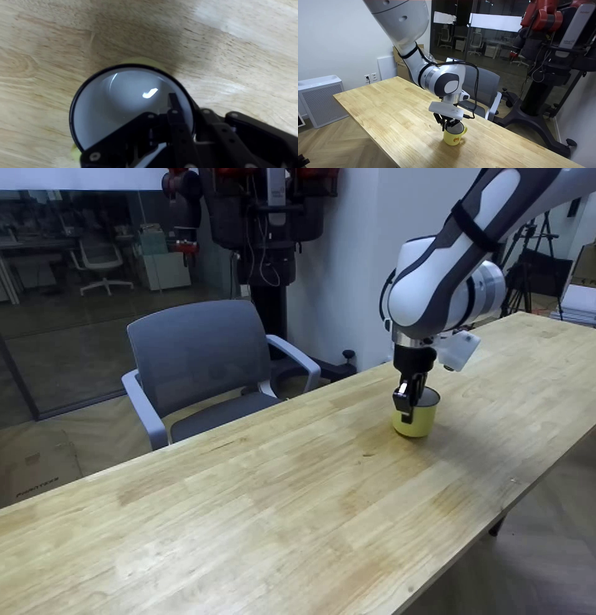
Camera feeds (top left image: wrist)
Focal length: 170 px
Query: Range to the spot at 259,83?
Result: Roughly 21.9 centimeters
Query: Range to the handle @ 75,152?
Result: Roughly 23.1 centimeters
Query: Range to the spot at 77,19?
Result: Roughly 19.4 centimeters
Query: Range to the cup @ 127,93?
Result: Roughly 20.7 centimeters
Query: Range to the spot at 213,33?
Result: Roughly 20.1 centimeters
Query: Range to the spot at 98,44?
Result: Roughly 20.2 centimeters
